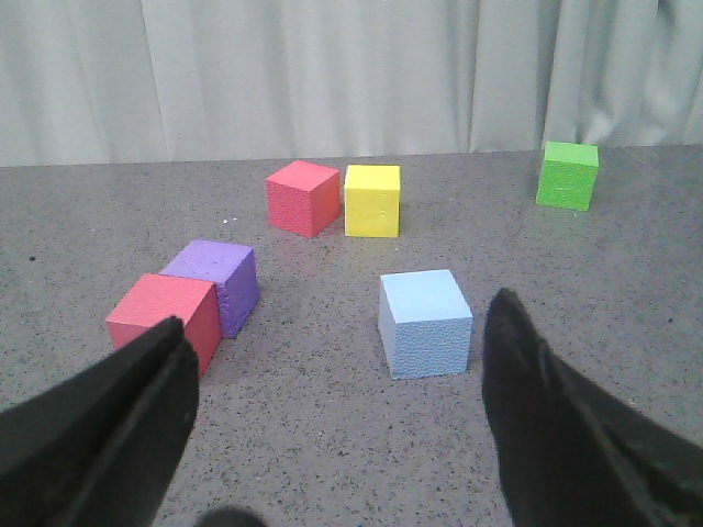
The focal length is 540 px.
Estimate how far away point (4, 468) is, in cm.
6.1
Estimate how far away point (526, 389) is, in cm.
9.4
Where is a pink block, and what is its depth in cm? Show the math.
Location: (157, 296)
Endpoints: (119, 302), (221, 333)
Apparent size = √((221 − 119)² + (333 − 302)²) = 107 px
Physical size ≈ 8.5 cm
Distance from the camera = focal length × physical size ÷ apparent size = 540 × 8.5 ÷ 107 = 42.9 cm
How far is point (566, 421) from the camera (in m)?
0.081
